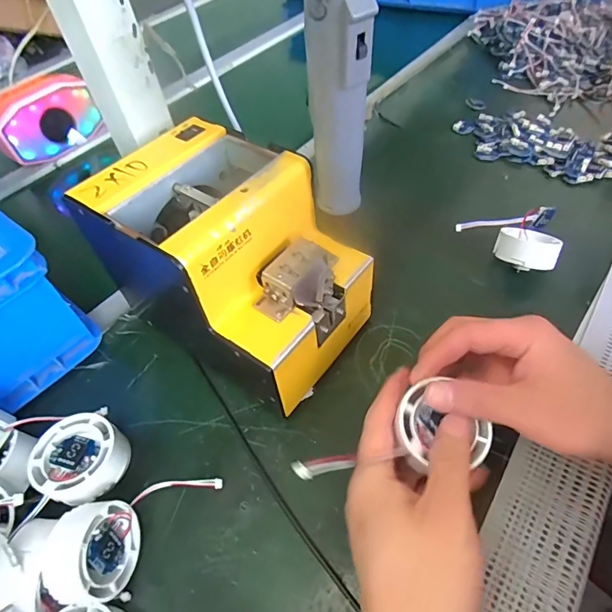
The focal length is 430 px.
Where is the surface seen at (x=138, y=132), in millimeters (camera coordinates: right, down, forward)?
(-136, -141, 354)

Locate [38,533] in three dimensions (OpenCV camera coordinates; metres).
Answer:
(-0.159, 0.136, 0.259)

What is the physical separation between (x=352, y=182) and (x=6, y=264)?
252 mm

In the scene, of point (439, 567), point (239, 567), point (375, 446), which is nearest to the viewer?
point (439, 567)

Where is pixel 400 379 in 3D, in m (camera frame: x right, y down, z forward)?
(0.060, 0.046, 0.266)

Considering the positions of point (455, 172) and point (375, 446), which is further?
point (455, 172)

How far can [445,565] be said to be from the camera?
0.192 meters

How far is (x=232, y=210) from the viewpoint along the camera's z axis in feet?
0.893

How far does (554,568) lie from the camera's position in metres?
0.256

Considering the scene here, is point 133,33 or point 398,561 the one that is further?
point 133,33

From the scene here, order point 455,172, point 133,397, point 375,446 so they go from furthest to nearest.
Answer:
point 455,172
point 133,397
point 375,446

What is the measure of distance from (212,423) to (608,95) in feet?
2.240

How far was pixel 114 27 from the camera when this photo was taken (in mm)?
311

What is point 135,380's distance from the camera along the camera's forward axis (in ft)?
1.239

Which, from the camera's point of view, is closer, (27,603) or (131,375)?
(27,603)

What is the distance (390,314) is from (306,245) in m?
0.125

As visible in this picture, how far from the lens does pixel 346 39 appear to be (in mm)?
221

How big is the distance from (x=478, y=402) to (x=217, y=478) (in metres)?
0.190

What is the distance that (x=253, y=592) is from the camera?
26.5cm

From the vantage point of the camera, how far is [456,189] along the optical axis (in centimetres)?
53.4

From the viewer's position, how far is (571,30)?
66.2cm

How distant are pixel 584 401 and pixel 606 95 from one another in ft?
1.913

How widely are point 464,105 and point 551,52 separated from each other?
0.190 meters
